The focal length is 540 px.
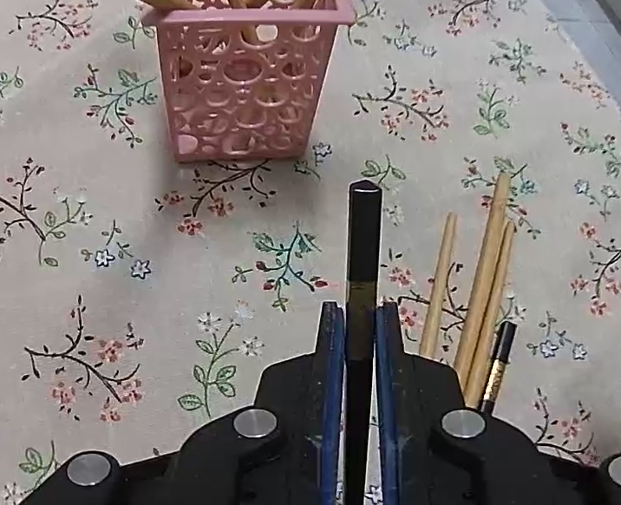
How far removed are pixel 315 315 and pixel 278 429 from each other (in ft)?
0.521

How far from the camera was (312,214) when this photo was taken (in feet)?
0.852

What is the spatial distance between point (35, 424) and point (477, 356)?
0.658ft

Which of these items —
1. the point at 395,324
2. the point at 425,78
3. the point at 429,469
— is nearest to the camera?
the point at 429,469

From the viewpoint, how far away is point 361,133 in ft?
0.926

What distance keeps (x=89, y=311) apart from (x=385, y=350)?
0.168 m

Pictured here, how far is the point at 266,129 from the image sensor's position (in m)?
0.248

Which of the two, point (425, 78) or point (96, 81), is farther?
point (425, 78)

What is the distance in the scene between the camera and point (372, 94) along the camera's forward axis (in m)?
0.294

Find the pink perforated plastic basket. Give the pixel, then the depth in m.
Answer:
(247, 74), 0.210 m

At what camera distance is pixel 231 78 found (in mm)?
211

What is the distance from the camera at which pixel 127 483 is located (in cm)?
7.6

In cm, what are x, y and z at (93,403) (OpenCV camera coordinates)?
(-9.3, 6.6, 21.1)

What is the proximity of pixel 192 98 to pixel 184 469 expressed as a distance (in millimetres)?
178

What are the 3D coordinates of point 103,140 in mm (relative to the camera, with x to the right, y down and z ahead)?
(-109, -55, 260)

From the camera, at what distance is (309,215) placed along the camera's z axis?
0.852 feet

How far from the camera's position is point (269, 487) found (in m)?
0.075

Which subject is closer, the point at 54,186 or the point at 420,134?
the point at 54,186
